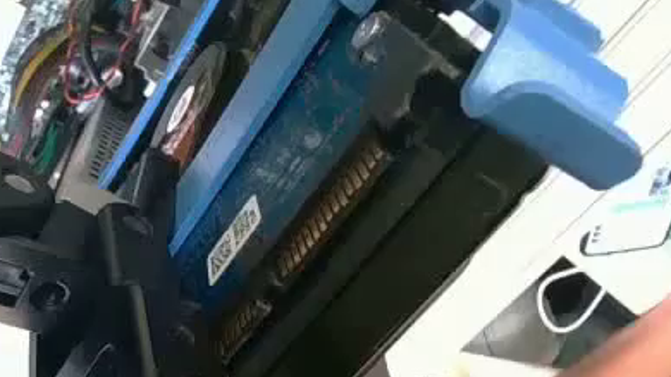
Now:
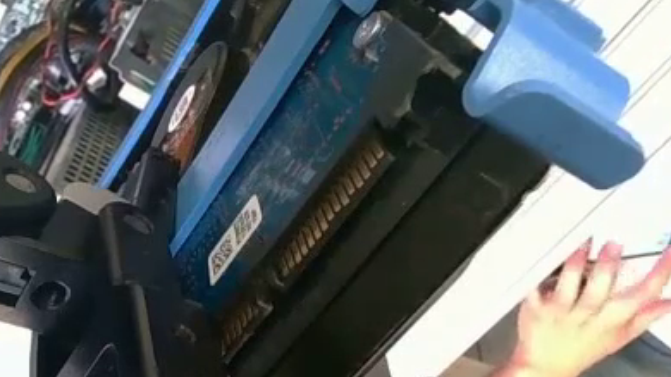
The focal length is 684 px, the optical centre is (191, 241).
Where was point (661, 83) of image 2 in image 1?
[658, 81]
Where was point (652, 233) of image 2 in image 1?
[647, 229]
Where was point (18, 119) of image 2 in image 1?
[36, 117]
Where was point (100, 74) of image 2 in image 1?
[117, 74]
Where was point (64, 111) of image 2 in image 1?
[80, 109]
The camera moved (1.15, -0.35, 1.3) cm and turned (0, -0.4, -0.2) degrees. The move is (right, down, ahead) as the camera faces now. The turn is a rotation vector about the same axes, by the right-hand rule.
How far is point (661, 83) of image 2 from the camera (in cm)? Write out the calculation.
In image 1: (658, 81)
Lens distortion: too large to triangulate
Depth: about 43.0 cm
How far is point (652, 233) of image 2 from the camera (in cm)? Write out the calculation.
In image 1: (647, 229)
Lens distortion: small
Without the rotation = (647, 229) rotated by (0, 0.4, 0.2) degrees = (654, 231)
Shift in x = 654 - 652 = 2 px, too small to triangulate
Depth: about 60.1 cm
